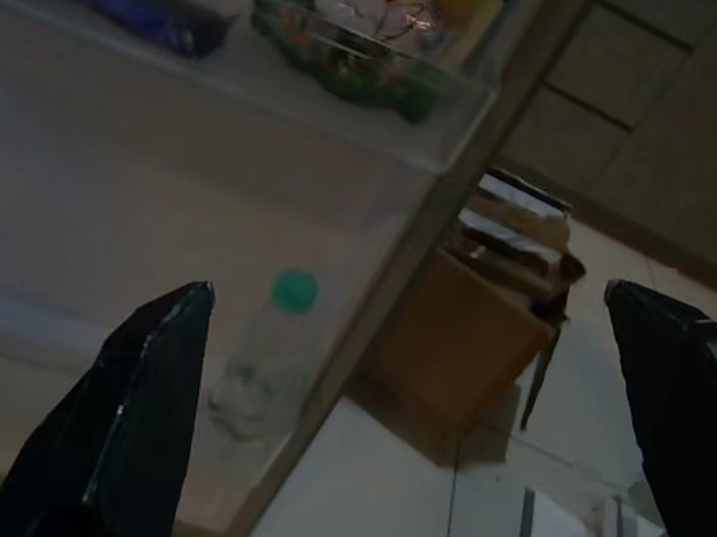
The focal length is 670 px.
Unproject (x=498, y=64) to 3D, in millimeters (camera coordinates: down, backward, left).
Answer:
(-106, -339, -73)

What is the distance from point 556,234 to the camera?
1.040 metres

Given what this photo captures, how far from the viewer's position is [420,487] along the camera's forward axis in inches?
40.55

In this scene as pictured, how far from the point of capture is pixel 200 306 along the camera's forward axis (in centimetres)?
10.6

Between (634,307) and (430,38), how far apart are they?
26.8 centimetres

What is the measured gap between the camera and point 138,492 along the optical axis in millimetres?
79

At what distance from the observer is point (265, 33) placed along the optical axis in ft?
1.115

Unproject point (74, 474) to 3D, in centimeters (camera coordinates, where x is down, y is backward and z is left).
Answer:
(2.1, -7.1, 3.0)

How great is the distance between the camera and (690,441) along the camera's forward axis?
8.3cm

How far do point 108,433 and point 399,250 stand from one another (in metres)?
0.371

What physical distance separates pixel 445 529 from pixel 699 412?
0.996 meters

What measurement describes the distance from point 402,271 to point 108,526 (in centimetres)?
38.5

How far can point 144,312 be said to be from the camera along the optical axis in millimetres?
99

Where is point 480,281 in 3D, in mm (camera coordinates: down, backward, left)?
(19, -979, -181)

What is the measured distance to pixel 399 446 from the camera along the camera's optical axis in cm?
106.5

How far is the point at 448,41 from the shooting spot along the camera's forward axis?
0.338 meters
